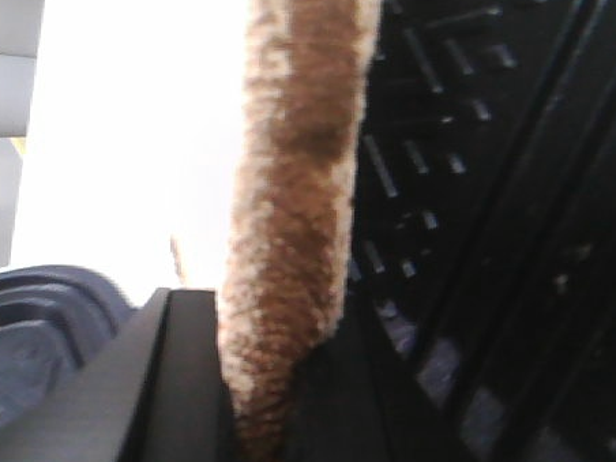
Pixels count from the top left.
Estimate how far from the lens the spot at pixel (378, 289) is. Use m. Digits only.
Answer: 0.150
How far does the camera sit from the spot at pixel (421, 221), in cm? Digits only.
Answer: 13.9
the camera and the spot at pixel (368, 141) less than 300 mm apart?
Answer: yep
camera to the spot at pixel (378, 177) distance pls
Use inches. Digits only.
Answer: 5.8
